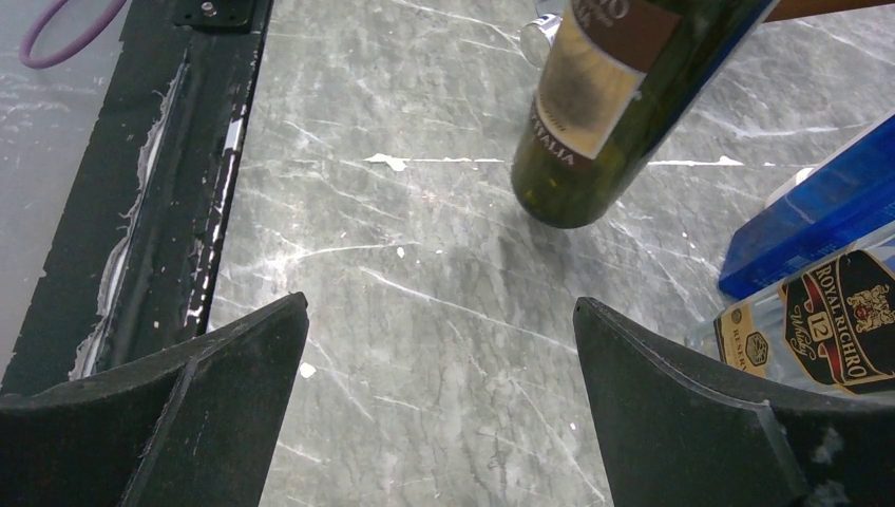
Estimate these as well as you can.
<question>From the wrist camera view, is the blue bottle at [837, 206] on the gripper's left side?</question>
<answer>No.</answer>
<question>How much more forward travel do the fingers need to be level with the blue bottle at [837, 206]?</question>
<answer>9.7 centimeters in the pointing direction.</answer>
